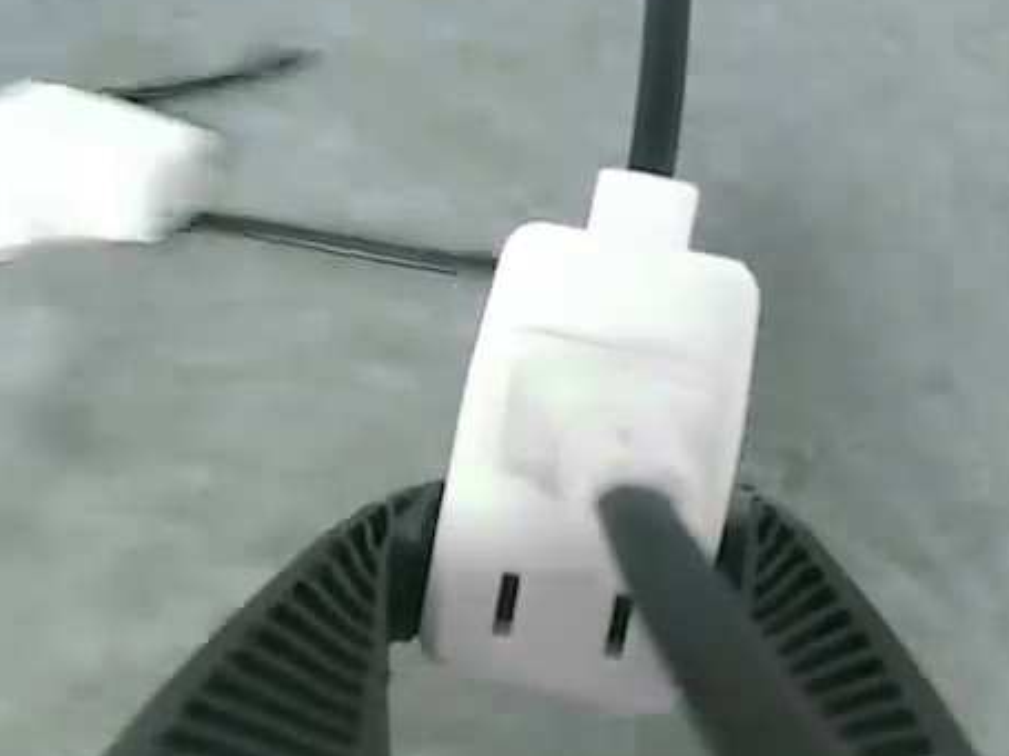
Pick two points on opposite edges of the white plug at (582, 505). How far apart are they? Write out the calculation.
True size ≈ 6.2 cm
Endpoints: (540, 689), (658, 179)
Size in the image = sqrt((658 - 540)^2 + (689 - 179)^2) = 523 px
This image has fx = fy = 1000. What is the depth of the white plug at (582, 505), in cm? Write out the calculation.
Distance from the camera = focal length * true size / size in the image = 1000 * 6.2 / 523 = 11.9 cm
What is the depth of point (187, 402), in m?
0.24
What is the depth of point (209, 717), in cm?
8.1
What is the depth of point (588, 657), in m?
0.11
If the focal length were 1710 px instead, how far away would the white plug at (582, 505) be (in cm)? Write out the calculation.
Distance from the camera = focal length * true size / size in the image = 1710 * 6.2 / 523 = 20.3 cm
